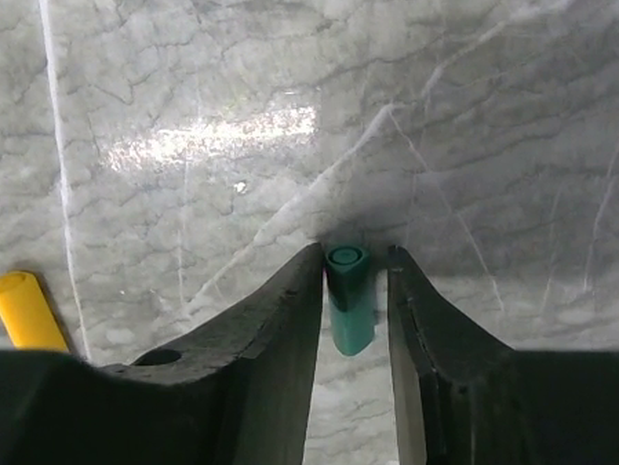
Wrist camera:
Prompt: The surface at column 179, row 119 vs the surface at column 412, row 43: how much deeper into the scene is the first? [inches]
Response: approximately 0.9 inches

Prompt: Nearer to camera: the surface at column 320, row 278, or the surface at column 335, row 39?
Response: the surface at column 335, row 39

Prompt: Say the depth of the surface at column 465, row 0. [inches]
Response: approximately 4.3 inches

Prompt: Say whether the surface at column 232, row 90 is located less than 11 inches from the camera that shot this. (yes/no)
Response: yes

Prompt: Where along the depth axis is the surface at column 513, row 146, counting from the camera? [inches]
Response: approximately 4.9 inches

